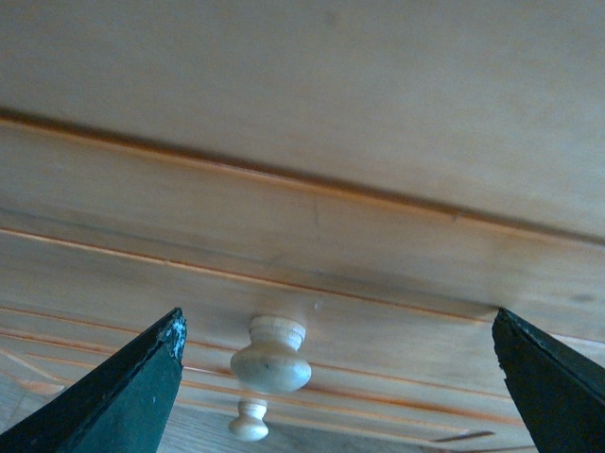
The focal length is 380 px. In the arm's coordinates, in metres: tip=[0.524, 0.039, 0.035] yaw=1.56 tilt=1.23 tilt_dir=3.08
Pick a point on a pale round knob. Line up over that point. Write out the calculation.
Pale round knob: pixel (270, 354)
Going straight down, the gripper lands at: (332, 315)
Offset right in the image ≈ -0.015 m
Offset up in the image ≈ -0.006 m
Image right, in the arm's axes = (cos(yaw), sin(yaw)) = (cos(1.56), sin(1.56)) = (0.011, 1.000)
Image up, in the arm's axes = (-sin(yaw), cos(yaw)) = (-1.000, 0.011)
Move = offset right × image right + offset up × image up = -0.015 × (0.011, 1.000) + (-0.006) × (-1.000, 0.011) = (0.006, -0.015) m
Target = tip + move = (0.524, 0.039) + (0.006, -0.015) = (0.530, 0.024) m
Length of the move = √(0.006² + (-0.015)²) = 0.016 m
Lined up before the move (within 0.02 m)? 0.016 < 0.02, so yes
